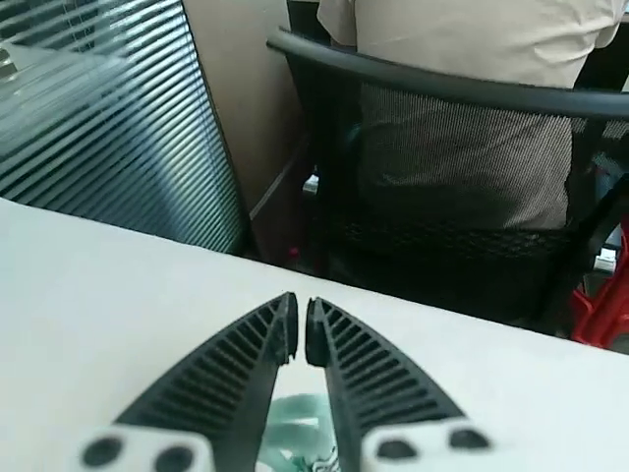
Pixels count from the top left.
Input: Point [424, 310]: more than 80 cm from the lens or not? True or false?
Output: False.
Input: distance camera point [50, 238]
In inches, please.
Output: Around 20.8 in.
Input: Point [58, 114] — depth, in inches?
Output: Around 29.7 in.
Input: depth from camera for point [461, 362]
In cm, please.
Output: Around 41.3 cm.
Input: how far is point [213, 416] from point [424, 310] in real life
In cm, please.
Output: Around 38.5 cm.
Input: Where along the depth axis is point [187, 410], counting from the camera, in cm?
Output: Around 8.9 cm.
